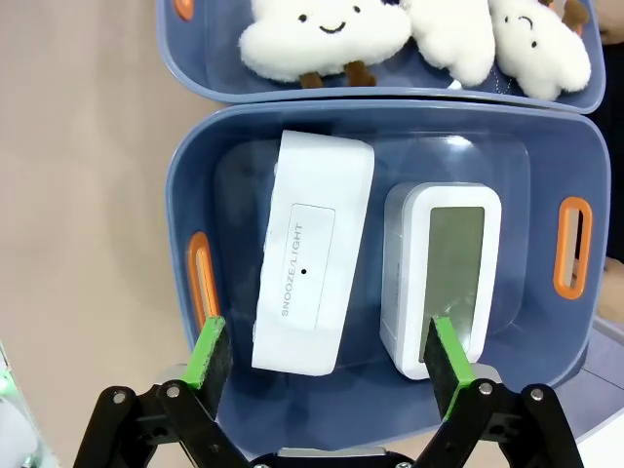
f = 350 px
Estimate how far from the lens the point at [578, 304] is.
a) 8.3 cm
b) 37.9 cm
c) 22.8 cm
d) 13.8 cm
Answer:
c
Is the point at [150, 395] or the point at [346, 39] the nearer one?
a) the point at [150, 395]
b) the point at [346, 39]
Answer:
a
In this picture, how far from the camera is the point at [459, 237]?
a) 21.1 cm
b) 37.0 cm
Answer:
a
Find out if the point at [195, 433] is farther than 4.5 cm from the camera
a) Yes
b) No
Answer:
a
